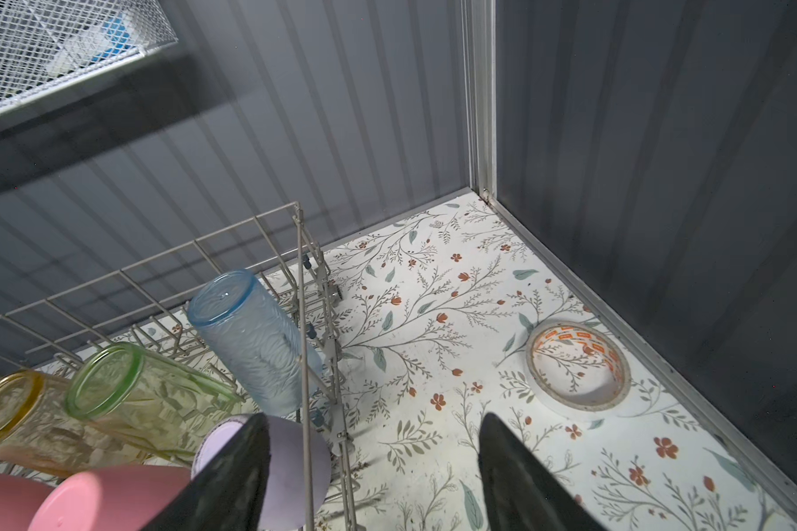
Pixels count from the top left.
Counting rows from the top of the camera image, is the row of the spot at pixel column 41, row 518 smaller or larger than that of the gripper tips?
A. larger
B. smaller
A
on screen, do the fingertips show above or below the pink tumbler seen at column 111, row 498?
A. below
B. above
B
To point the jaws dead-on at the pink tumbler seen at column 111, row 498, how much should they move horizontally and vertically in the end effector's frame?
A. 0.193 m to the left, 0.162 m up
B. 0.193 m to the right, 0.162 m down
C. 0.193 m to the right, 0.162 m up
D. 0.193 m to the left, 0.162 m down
D
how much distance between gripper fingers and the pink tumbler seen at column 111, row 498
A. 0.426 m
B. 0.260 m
B
